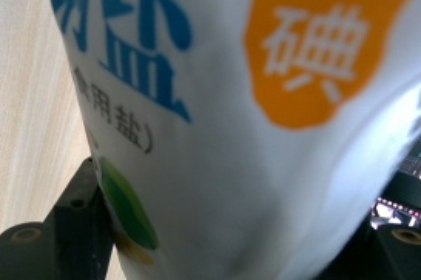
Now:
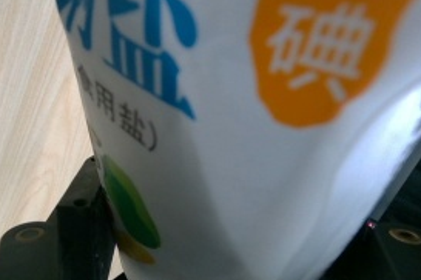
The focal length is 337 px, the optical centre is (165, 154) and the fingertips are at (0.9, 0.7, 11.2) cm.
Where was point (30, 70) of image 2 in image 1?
[53, 88]
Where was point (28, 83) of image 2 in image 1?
[53, 101]
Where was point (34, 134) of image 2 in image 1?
[63, 150]
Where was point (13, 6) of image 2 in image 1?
[32, 29]
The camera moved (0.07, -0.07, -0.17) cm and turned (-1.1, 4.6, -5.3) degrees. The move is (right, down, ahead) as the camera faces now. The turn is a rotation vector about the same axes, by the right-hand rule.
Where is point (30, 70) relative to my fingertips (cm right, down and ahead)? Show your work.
In image 1: (53, 88)
Lens distortion: small
Without the rotation = (53, 88) rotated by (1.1, -4.6, 5.3) degrees = (29, 67)
Disparity in y = 67 - 70 = -3 px, too small to triangulate
Estimated depth: about 19.8 cm
Right of the camera = (x - centre x) * depth / focal length = (30 - 165) * 19.8 / 337 = -7.9 cm
Down from the camera = (y - centre y) * depth / focal length = (70 - 154) * 19.8 / 337 = -4.9 cm
From the fingertips = (right, down, depth) - fingertips = (-7.9, -4.9, 19.8) - (0.9, 0.7, 11.2) = (-8.8, -5.6, 8.6) cm
Between the fingers? no
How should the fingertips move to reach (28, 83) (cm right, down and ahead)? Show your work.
In image 1: (53, 101)
Lens distortion: small
Without the rotation = (53, 101) rotated by (1.1, -4.6, 5.3) degrees = (28, 81)
Disparity in y = 81 - 83 = -2 px, too small to triangulate
Estimated depth: about 20.2 cm
Right of the camera = (x - centre x) * depth / focal length = (28 - 165) * 20.2 / 337 = -8.2 cm
Down from the camera = (y - centre y) * depth / focal length = (83 - 154) * 20.2 / 337 = -4.3 cm
From the fingertips = (right, down, depth) - fingertips = (-8.2, -4.3, 20.2) - (0.9, 0.7, 11.2) = (-9.1, -5.0, 9.0) cm
Between the fingers? no
